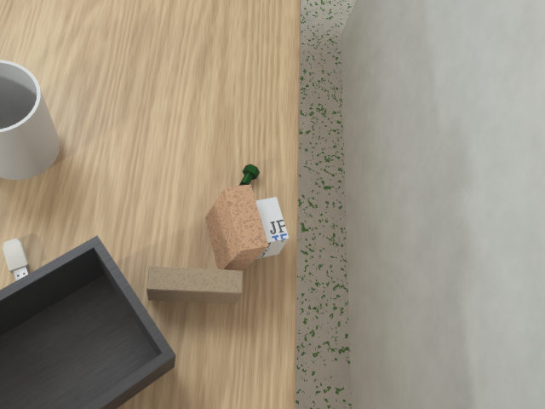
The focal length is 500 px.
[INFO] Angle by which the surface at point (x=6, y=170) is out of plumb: 0°
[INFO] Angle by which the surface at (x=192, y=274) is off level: 0°
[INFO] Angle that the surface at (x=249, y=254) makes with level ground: 90°
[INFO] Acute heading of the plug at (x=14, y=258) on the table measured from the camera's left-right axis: 65°
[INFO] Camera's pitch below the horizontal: 64°
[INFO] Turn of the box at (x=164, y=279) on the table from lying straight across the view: 0°
